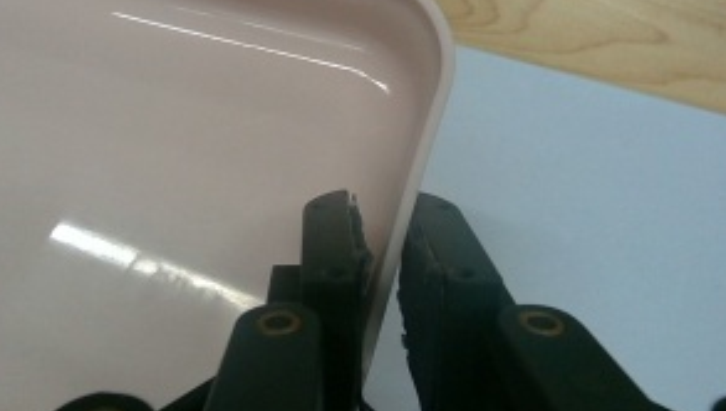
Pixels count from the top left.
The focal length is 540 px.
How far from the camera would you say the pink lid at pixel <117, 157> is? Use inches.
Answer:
About 6.8in.
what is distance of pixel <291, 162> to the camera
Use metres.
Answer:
About 0.166m.
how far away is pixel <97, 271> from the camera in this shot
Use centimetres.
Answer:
About 16.8cm.
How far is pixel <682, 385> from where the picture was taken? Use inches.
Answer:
About 7.5in.
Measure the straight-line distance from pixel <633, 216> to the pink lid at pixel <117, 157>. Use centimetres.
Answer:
About 18.5cm.
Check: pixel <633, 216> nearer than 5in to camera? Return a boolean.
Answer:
False
